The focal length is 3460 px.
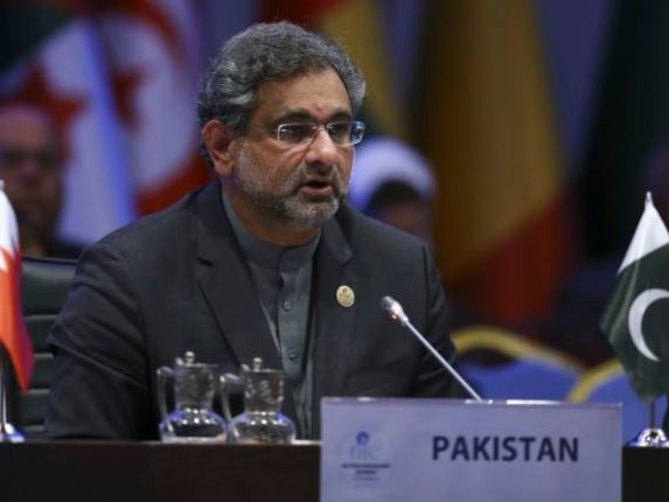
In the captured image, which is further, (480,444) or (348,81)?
(348,81)

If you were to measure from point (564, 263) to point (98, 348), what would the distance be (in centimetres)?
724

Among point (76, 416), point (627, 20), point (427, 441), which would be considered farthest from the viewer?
point (627, 20)

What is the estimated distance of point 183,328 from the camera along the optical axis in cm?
676

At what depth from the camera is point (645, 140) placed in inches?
532

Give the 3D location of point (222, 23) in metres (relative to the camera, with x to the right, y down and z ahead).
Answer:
(-0.44, -0.90, 13.64)

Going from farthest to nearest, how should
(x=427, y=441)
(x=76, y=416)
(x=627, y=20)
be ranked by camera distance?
(x=627, y=20), (x=76, y=416), (x=427, y=441)

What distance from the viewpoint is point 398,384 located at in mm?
7014

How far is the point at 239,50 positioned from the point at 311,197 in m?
0.33

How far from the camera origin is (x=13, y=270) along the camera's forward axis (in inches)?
260

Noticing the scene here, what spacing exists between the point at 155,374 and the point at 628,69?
282 inches

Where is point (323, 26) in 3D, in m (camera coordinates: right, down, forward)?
(-0.04, -0.85, 13.07)

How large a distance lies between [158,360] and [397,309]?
641 mm

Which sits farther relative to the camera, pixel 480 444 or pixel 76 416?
pixel 76 416

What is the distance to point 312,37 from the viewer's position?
6962 millimetres

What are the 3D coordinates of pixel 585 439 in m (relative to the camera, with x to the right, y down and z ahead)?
(0.37, 0.28, 5.09)

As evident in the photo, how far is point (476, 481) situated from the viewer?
5046 mm

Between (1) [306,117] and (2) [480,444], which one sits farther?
(1) [306,117]

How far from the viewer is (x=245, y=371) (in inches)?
218

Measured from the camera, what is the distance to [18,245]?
6.77 metres

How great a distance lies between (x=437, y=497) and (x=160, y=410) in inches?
40.3

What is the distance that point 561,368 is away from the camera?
10.2 meters

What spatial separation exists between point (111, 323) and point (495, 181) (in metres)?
6.89
